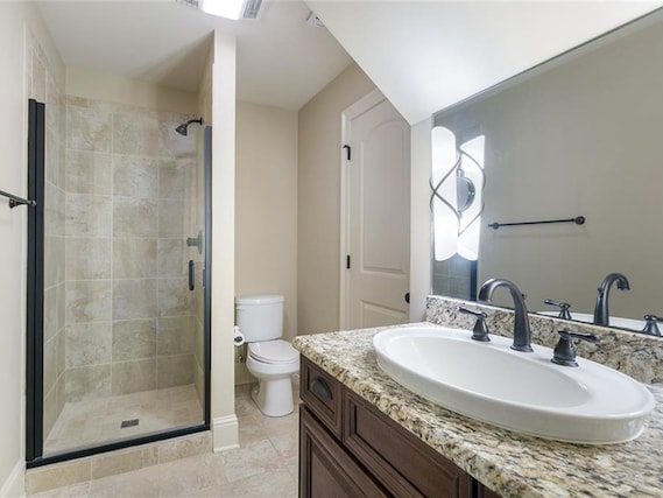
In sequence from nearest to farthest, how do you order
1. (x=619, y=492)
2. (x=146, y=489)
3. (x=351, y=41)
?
1. (x=619, y=492)
2. (x=351, y=41)
3. (x=146, y=489)

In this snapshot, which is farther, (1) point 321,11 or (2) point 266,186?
(2) point 266,186

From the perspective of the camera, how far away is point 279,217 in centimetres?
282

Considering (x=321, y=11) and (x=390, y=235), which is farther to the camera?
(x=390, y=235)

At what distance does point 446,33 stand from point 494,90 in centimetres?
25

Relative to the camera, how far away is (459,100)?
1.24 meters

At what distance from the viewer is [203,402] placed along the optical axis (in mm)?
1902

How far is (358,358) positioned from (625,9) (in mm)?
1055

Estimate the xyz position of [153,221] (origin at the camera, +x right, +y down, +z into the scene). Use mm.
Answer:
(-1367, -215, 2450)

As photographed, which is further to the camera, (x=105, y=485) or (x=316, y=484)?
(x=105, y=485)

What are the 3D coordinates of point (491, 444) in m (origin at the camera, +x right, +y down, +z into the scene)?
(0.24, 0.29, 0.50)

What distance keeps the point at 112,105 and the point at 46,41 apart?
1.80 ft

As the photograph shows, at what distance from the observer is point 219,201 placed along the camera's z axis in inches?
72.4

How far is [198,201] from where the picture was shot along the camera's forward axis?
6.80 feet

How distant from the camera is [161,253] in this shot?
247 cm

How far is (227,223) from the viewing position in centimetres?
186

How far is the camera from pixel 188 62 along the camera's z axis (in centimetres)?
214

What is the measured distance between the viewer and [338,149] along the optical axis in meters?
2.31

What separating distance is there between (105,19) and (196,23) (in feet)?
1.57

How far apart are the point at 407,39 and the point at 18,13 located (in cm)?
170

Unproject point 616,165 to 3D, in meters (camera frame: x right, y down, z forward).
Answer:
(0.72, -0.21, 0.86)

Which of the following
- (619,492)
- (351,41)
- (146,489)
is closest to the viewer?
(619,492)

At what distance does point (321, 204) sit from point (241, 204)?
0.67 meters
